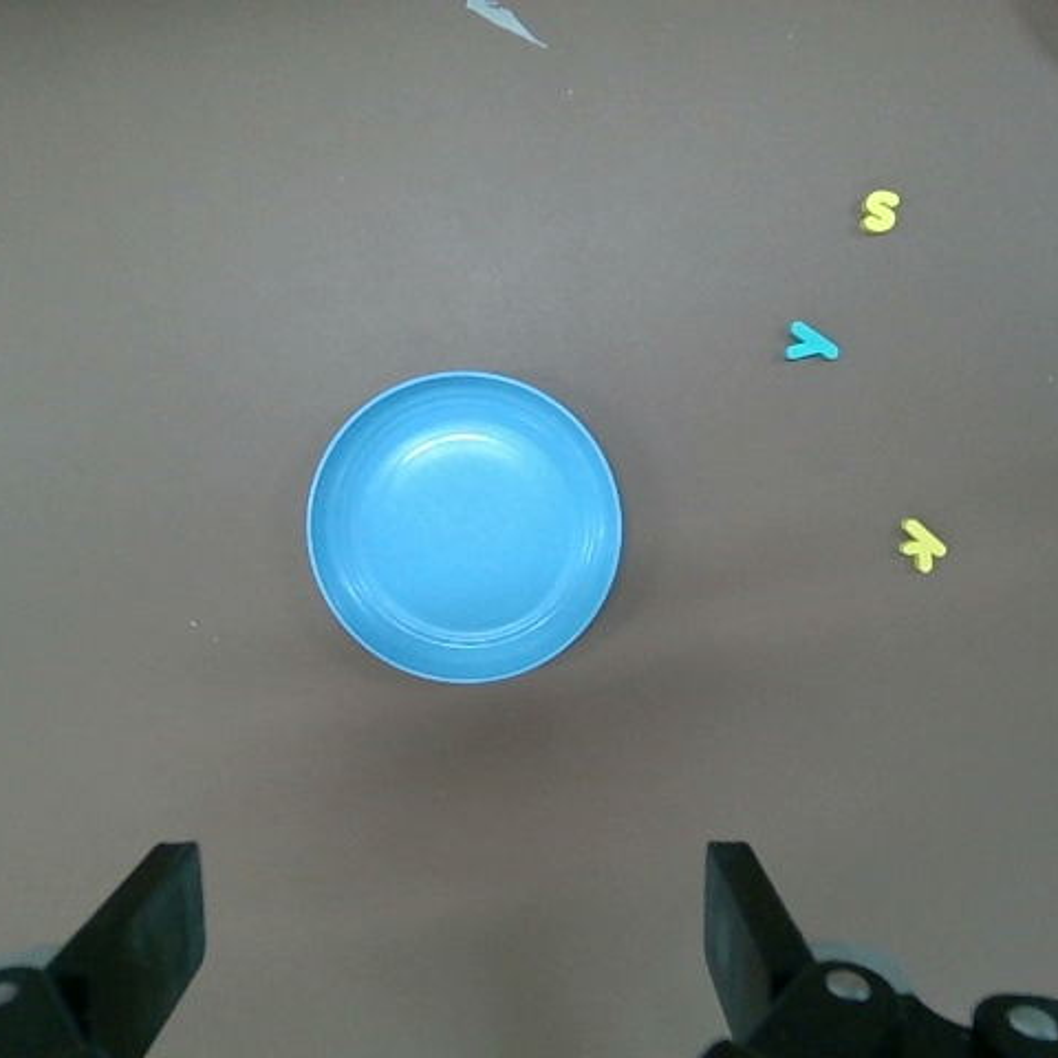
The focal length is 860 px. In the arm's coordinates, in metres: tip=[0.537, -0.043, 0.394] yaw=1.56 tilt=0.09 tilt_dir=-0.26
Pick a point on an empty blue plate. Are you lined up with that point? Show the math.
Empty blue plate: at (463, 525)
Spot straight below the gripper: (507, 527)
Offset right in the picture ≈ -0.028 m
Offset up in the picture ≈ 0.002 m
Picture right, in the arm's axes = (cos(yaw), sin(yaw)) = (cos(1.56), sin(1.56)) = (0.011, 1.000)
Picture up, in the arm's axes = (-sin(yaw), cos(yaw)) = (-1.000, 0.011)
Move = offset right × picture right + offset up × picture up = -0.028 × (0.011, 1.000) + 0.002 × (-1.000, 0.011) = (-0.002, -0.028) m
Target = tip + move = (0.537, -0.043) + (-0.002, -0.028) = (0.535, -0.071) m
Distance to move = √((-0.002)² + (-0.028)²) = 0.028 m
Lined up (within 0.02 m)? 0.028 ≥ 0.02, so no
